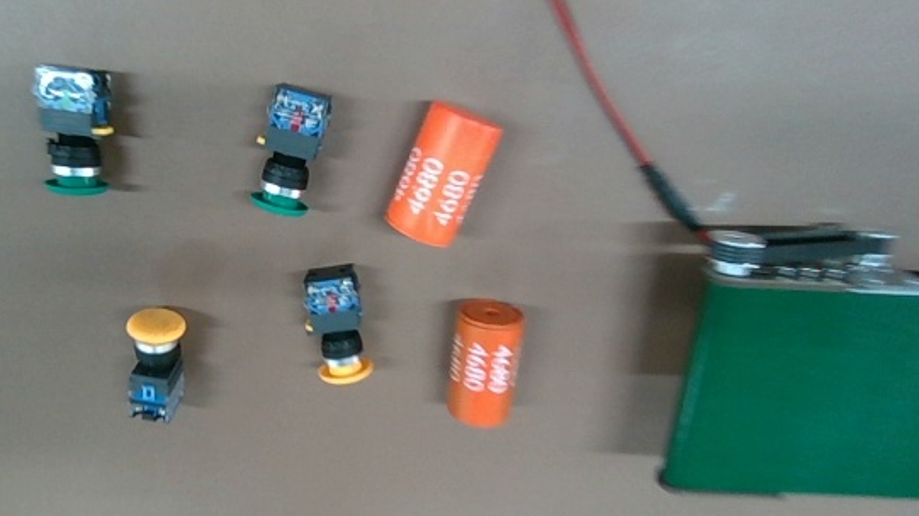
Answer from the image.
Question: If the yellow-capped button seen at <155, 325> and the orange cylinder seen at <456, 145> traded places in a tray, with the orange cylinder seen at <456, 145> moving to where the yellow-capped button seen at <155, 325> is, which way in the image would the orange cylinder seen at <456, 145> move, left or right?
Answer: left

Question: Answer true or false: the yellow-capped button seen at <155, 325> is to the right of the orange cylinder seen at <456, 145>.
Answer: false

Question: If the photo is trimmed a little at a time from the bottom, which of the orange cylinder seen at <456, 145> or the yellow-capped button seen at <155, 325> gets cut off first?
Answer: the yellow-capped button

